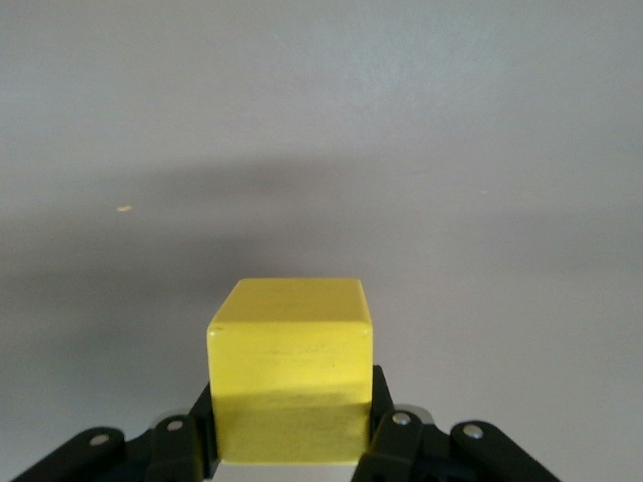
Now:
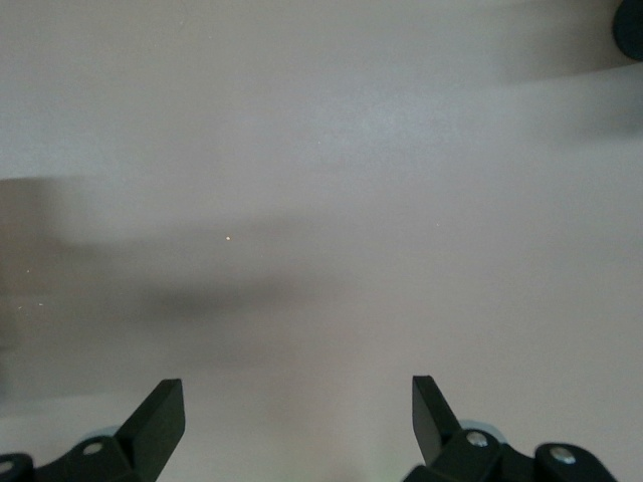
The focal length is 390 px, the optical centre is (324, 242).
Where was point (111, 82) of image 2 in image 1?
out of view
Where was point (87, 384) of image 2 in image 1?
out of view
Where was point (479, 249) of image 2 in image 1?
[547, 238]
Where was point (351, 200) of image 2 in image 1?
[327, 148]
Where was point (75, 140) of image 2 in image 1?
out of view
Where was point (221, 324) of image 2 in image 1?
[122, 346]
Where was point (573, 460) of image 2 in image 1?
on the gripper
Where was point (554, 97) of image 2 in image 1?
out of view
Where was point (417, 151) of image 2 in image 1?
[451, 56]
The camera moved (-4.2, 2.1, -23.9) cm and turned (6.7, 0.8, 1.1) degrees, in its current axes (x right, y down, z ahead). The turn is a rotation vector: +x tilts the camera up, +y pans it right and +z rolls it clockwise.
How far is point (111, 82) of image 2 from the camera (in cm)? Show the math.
Match in image 1: out of view, so can't triangulate
Depth by eye ~ 53.0 cm
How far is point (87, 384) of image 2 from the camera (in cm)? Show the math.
Match in image 1: out of view, so can't triangulate
Depth by eye ~ 62.1 cm
